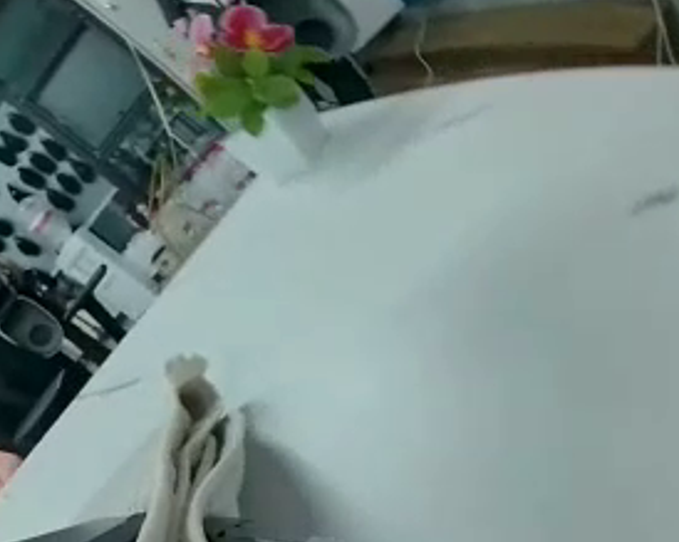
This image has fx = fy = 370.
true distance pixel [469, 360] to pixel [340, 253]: 119 mm
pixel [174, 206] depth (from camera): 2508 mm
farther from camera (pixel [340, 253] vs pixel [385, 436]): pixel [340, 253]
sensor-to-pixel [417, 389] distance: 157 mm
